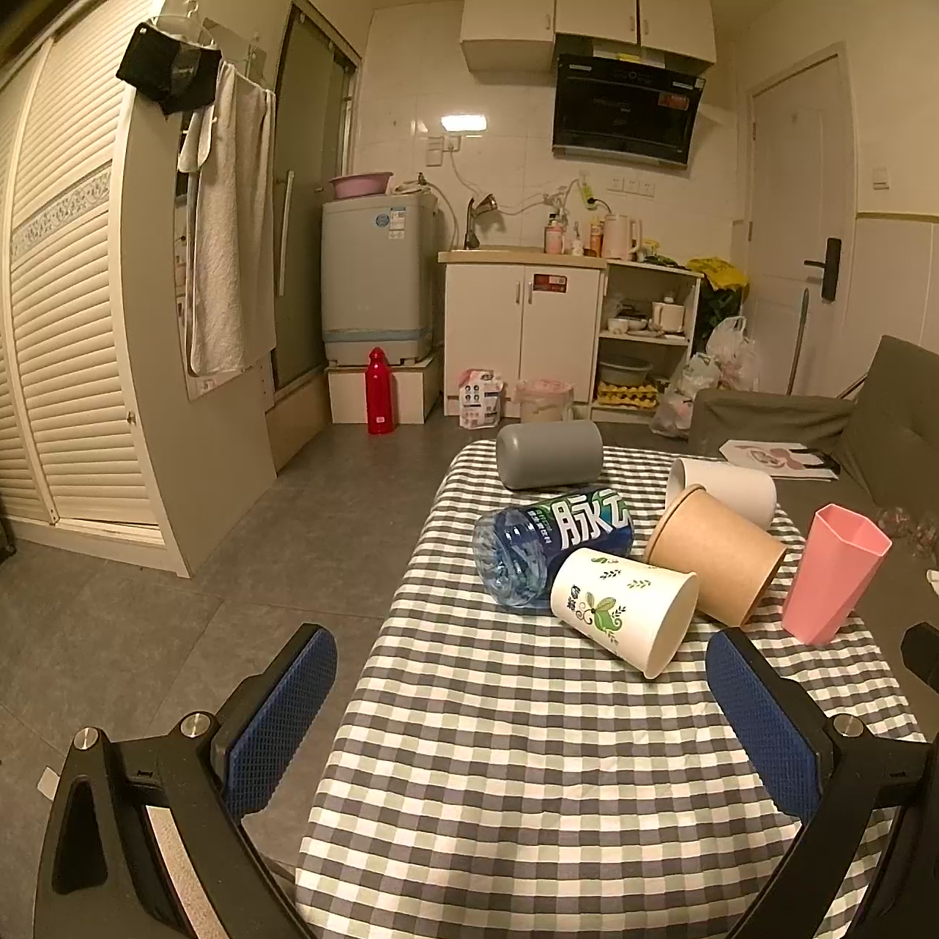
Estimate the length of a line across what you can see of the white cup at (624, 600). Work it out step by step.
Physical size ~ 5.8 cm
Endpoints: (596, 642), (648, 565)
Size in the image = sqrt((648 - 596)**2 + (642 - 565)**2) = 93 px
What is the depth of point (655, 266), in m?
1.876
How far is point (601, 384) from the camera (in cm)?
216.6
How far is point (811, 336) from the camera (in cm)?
146.6
